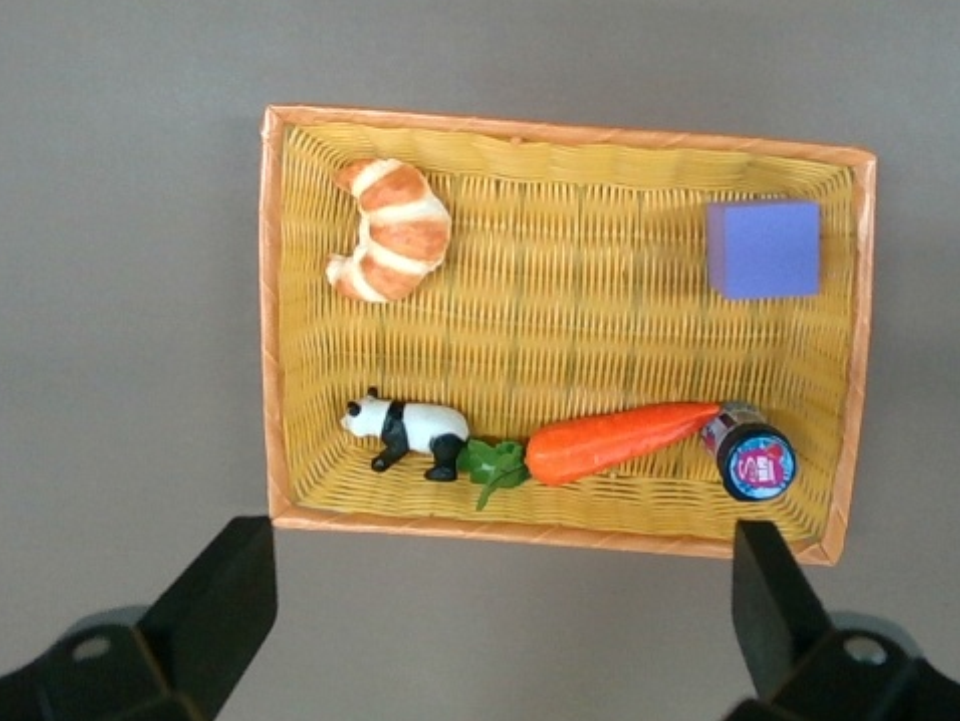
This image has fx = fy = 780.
How far does the camera sit from the orange-rimmed tray? I need it in cm. Round it. 51
Before I do anything, I need to know how wide the orange-rimmed tray is. I need it in cm. Round it. 28
How long is the orange-rimmed tray, as best you can tell? I need it in cm. Round it. 40
